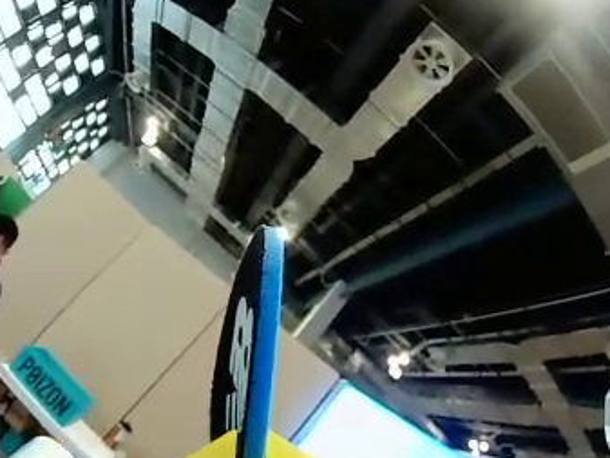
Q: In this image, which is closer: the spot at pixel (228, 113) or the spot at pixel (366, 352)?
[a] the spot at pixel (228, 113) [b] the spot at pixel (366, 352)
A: [a] the spot at pixel (228, 113)
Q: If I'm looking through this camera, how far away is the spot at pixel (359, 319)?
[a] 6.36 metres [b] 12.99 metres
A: [a] 6.36 metres
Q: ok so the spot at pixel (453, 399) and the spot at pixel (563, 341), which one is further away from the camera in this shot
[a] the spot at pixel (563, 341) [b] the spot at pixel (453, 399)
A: [b] the spot at pixel (453, 399)
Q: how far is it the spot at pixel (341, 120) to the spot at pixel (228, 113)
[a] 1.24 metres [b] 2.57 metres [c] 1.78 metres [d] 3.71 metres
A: [c] 1.78 metres
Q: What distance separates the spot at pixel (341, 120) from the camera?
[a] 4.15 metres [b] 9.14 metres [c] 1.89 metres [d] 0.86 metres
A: [a] 4.15 metres
